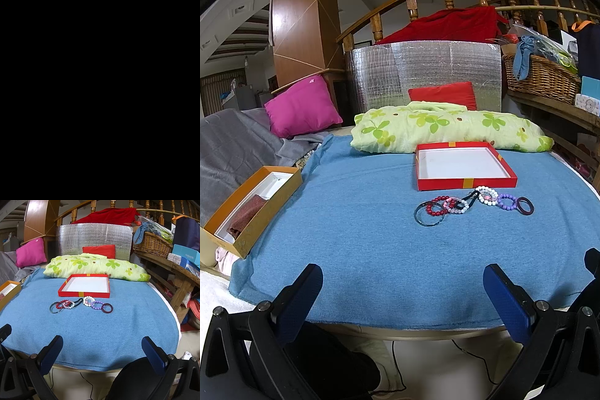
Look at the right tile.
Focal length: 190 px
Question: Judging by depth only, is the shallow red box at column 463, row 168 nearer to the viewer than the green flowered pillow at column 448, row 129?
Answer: Yes.

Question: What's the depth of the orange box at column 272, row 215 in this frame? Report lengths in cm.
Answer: 46.3

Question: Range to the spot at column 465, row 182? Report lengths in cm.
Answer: 44.2

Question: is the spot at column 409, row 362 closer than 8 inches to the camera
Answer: No.

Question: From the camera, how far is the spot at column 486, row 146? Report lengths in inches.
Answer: 24.8

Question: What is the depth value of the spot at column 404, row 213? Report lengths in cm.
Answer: 40.6

